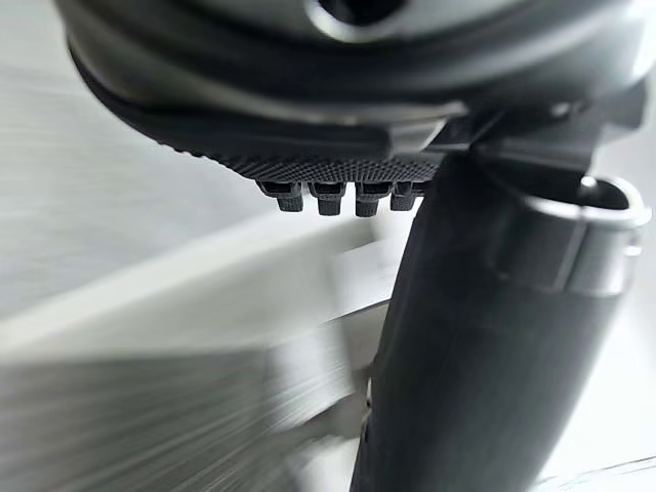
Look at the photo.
**Tell me if the surface at (411, 350) is beyond 0.2 m from the camera.**
no

**Tell me if the surface at (552, 179) is beyond 0.1 m from the camera.**
no

**Tell me if the surface at (403, 388) is beyond 0.041 m from the camera.**
yes

**Tell me if the surface at (543, 465) is beyond 0.04 m from the camera.**
yes

**Tell me if the surface at (449, 144) is beyond 0.02 m from the camera.**
yes

